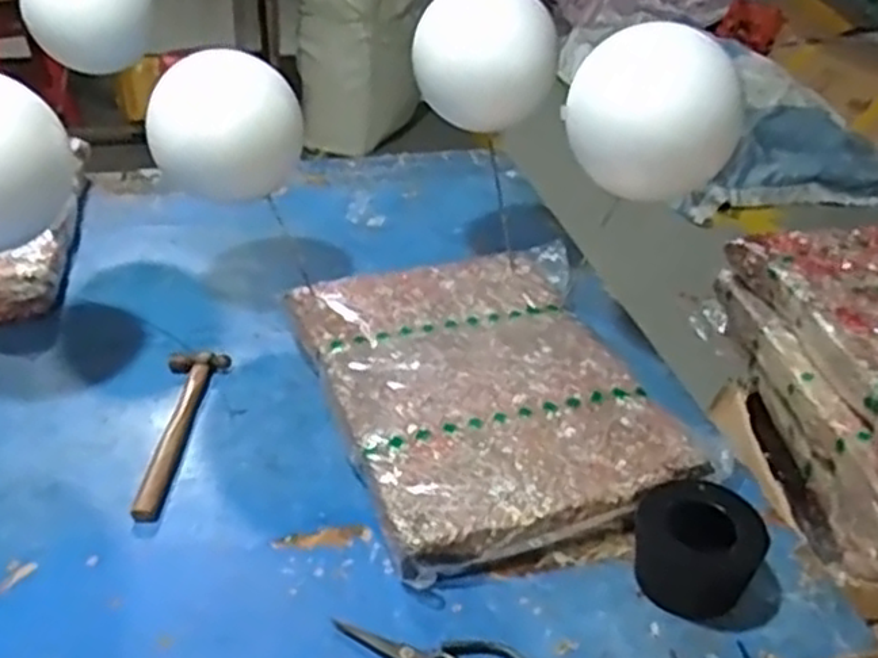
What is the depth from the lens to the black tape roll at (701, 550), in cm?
82.7
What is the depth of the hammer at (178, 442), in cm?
97.8
